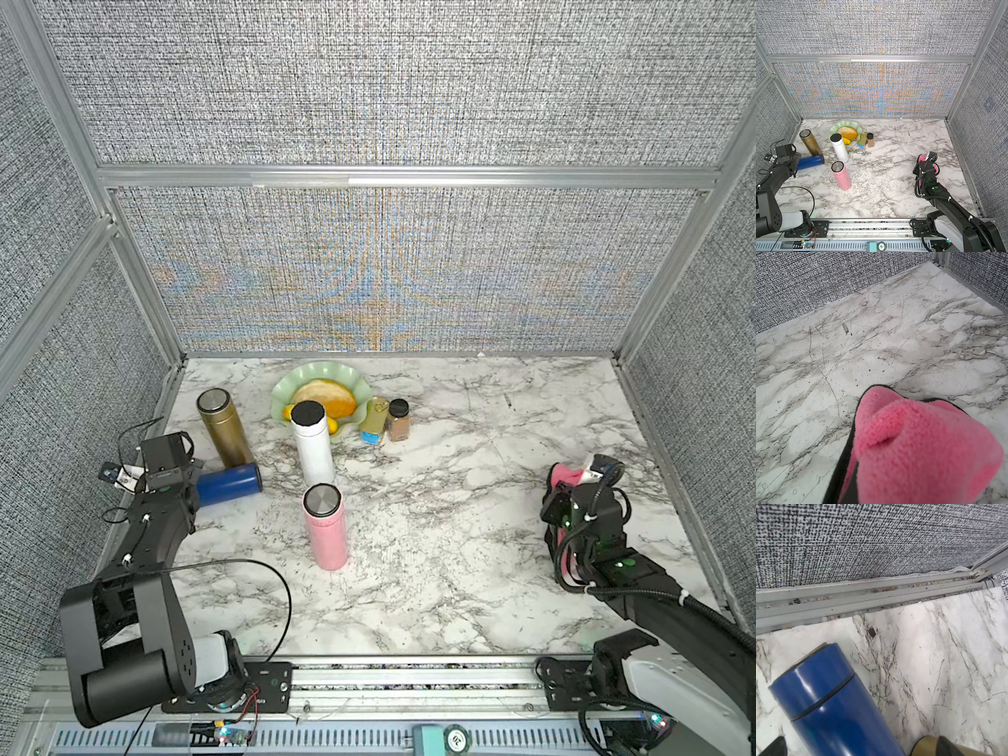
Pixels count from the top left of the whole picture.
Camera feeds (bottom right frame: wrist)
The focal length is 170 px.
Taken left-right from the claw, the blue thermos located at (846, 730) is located 0.8 cm left.
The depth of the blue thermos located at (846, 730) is 12.1 cm.
